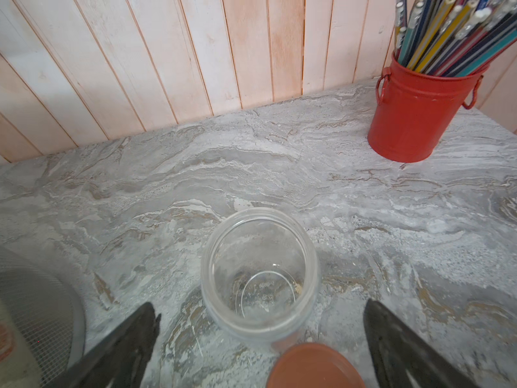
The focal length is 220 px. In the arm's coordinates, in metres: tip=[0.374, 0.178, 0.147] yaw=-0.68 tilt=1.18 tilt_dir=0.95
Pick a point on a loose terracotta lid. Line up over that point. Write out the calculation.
Loose terracotta lid: at (315, 368)
Going straight down, the gripper lands at: (274, 335)
Offset right in the picture ≈ 0.025 m
Offset up in the picture ≈ -0.010 m
Picture right, in the arm's axes = (cos(yaw), sin(yaw)) = (cos(-0.68), sin(-0.68)) = (0.778, -0.629)
Picture up, in the arm's axes = (-sin(yaw), cos(yaw)) = (0.629, 0.778)
Move = offset right × picture right + offset up × picture up = 0.025 × (0.778, -0.629) + (-0.010) × (0.629, 0.778) = (0.013, -0.024) m
Goal = tip + move = (0.374, 0.178) + (0.013, -0.024) = (0.387, 0.154) m
Distance to move = √(0.013² + (-0.024)²) = 0.027 m
Already lined up (within 0.02 m)? 0.027 ≥ 0.02, so no
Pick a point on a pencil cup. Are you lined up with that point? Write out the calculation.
Pencil cup: at (408, 113)
Going straight down, the gripper lands at: (274, 335)
Offset right in the picture ≈ 0.170 m
Offset up in the picture ≈ 0.221 m
Picture right, in the arm's axes = (cos(yaw), sin(yaw)) = (cos(-0.68), sin(-0.68)) = (0.778, -0.629)
Picture up, in the arm's axes = (-sin(yaw), cos(yaw)) = (0.629, 0.778)
Move = offset right × picture right + offset up × picture up = 0.170 × (0.778, -0.629) + 0.221 × (0.629, 0.778) = (0.271, 0.065) m
Goal = tip + move = (0.374, 0.178) + (0.271, 0.065) = (0.645, 0.243) m
Distance to move = √(0.271² + 0.065²) = 0.279 m
Lined up (within 0.02 m)? 0.279 ≥ 0.02, so no
